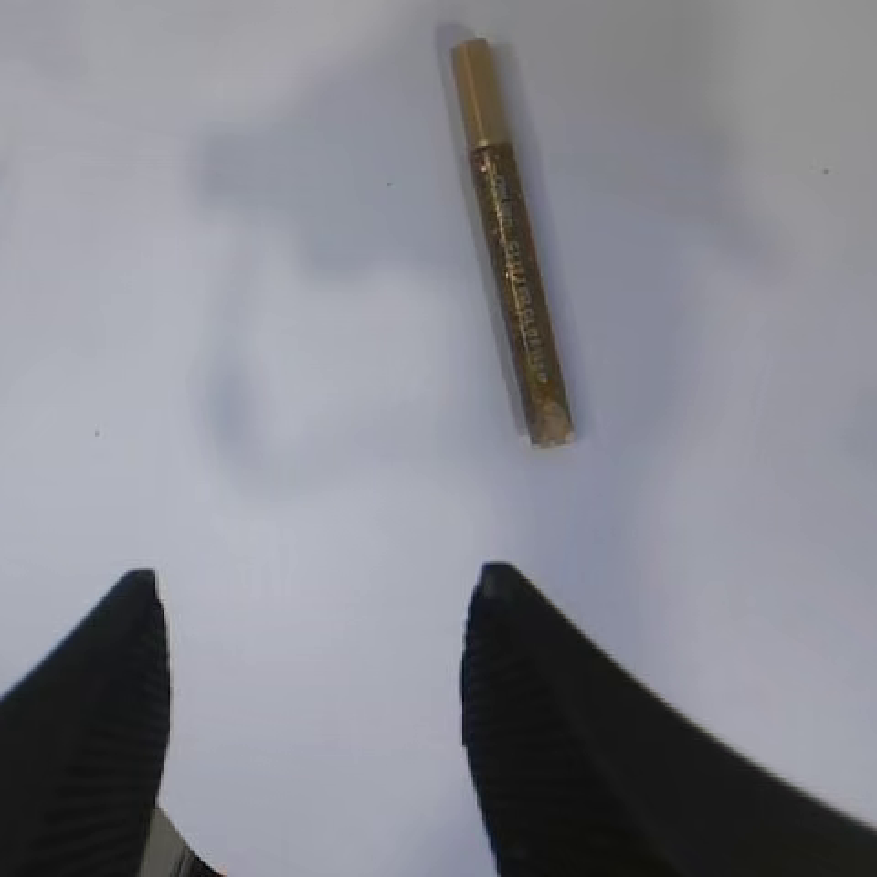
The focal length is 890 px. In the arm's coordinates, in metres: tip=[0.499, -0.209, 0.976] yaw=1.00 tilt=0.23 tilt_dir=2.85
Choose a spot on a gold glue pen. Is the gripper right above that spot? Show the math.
Gold glue pen: at (510, 238)
Spot straight below the gripper: (333, 368)
Gap right in the picture ≈ 0.056 m
Gap up in the picture ≈ 0.043 m
Picture right, in the arm's axes = (cos(yaw), sin(yaw)) = (cos(1.00), sin(1.00)) = (0.540, 0.841)
Picture up, in the arm's axes = (-sin(yaw), cos(yaw)) = (-0.841, 0.540)
Move = gap right · picture right + gap up · picture up = 0.056 · (0.540, 0.841) + 0.043 · (-0.841, 0.540) = (-0.006, 0.070) m
Goal = tip + move = (0.499, -0.209) + (-0.006, 0.070) = (0.493, -0.139) m
Distance to move = √((-0.006)² + 0.070²) = 0.070 m
Lined up (within 0.02 m)? 0.070 ≥ 0.02, so no
